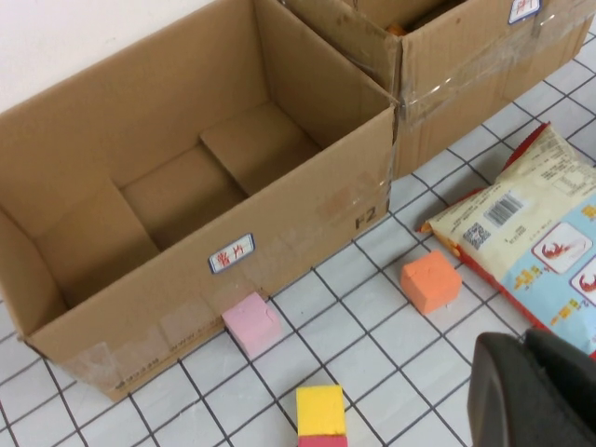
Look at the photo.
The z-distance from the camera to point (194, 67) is 0.541 m.
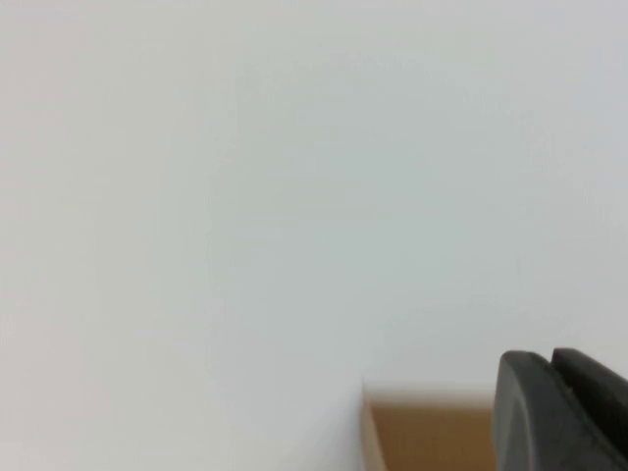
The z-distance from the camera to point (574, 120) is 0.583 m.
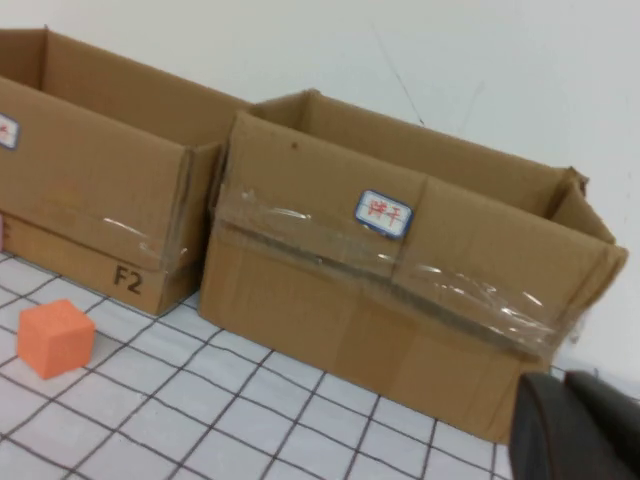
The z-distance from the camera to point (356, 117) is 0.597 m.
